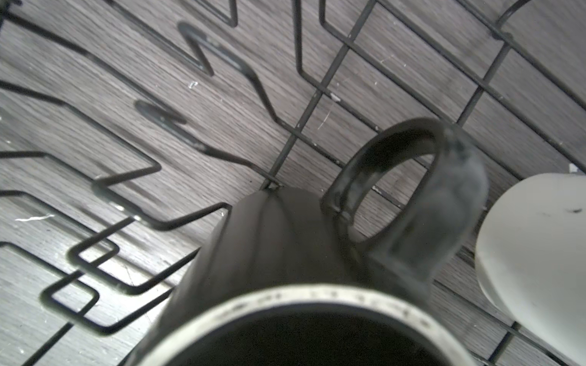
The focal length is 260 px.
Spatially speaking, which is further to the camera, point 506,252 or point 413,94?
point 413,94

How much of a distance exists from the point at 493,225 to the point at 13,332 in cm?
30.4

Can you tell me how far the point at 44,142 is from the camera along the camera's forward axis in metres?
0.145

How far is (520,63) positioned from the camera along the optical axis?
16.5 cm

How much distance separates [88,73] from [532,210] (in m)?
0.246

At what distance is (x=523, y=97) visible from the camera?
16.8 centimetres

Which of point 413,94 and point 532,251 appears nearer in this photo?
point 532,251

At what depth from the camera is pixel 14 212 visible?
151 mm

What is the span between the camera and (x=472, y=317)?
188 millimetres

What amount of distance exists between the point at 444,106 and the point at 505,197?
0.202 feet

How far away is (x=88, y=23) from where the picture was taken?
0.138m

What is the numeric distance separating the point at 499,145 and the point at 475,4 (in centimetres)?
8.3

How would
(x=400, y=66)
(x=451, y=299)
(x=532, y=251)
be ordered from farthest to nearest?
(x=451, y=299) → (x=400, y=66) → (x=532, y=251)

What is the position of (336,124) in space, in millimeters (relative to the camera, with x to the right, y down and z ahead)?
(26, -33, 158)

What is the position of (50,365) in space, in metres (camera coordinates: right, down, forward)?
(-0.163, 0.115, 0.167)

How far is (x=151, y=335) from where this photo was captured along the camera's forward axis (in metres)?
0.047

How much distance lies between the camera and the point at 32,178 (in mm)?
148
